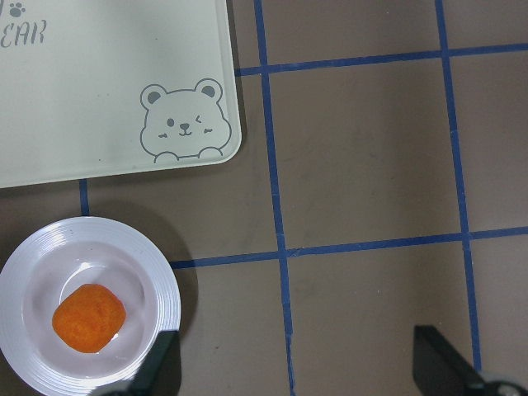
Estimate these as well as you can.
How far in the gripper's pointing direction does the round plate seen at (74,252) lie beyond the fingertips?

304 millimeters

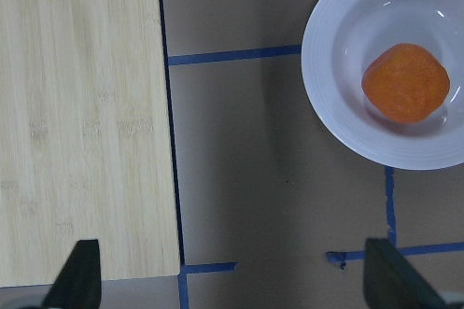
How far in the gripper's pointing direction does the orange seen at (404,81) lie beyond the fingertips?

263 millimeters

